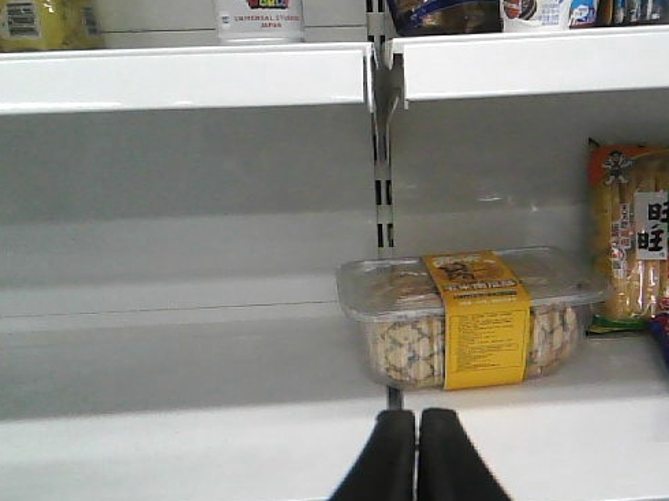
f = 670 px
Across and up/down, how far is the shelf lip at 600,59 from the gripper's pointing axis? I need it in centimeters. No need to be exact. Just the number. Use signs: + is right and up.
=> [9, 6]
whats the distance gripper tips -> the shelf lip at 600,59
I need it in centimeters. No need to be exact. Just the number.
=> 28
